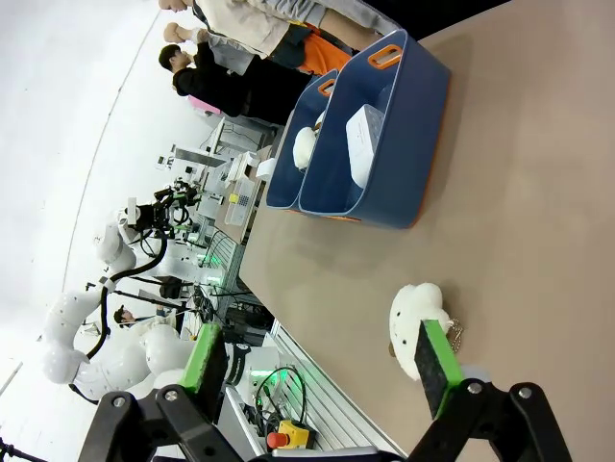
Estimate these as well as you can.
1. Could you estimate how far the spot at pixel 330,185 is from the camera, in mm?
582 mm.
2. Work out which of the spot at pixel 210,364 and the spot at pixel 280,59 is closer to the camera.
The spot at pixel 210,364.
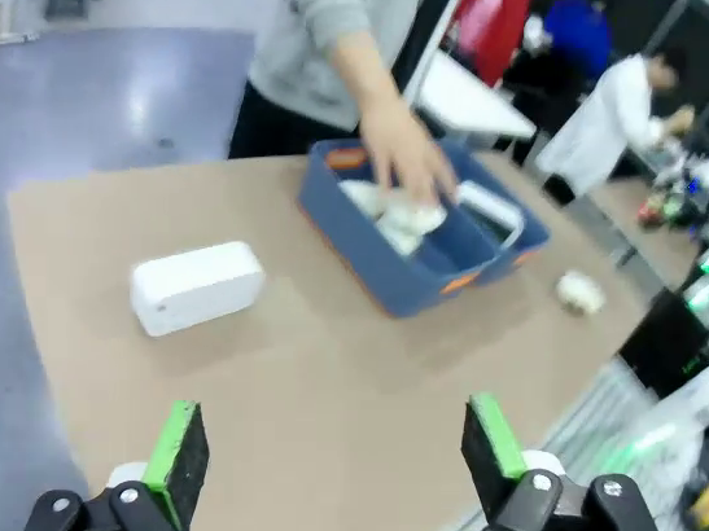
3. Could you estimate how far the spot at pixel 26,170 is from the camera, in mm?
1538 mm.
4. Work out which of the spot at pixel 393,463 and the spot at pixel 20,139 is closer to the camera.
The spot at pixel 393,463.
